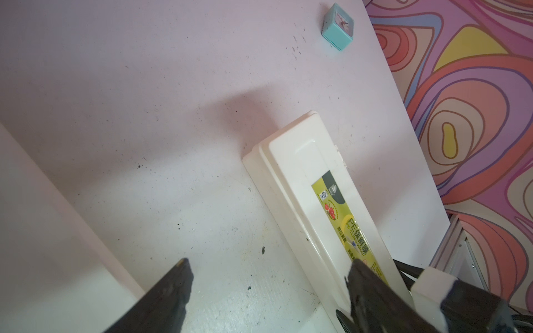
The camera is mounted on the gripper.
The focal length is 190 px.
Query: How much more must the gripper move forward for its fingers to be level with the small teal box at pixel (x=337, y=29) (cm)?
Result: 38.0 cm
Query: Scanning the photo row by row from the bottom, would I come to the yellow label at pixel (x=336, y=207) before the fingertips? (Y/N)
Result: N
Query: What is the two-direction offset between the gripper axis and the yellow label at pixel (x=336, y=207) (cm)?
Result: right by 7.7 cm; down by 4.7 cm
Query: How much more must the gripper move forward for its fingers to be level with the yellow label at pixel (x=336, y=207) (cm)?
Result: 10.3 cm
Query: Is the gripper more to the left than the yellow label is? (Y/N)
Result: Y
